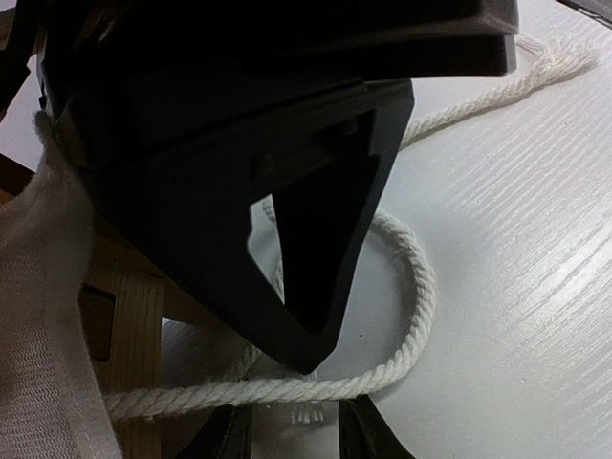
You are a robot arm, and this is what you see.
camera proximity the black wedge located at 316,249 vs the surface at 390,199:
black wedge located at 316,249
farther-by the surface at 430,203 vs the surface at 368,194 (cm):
5
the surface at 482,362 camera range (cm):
9
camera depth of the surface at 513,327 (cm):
8
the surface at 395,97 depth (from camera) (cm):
6
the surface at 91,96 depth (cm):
3
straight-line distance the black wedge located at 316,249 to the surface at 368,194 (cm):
2
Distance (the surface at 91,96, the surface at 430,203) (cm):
12
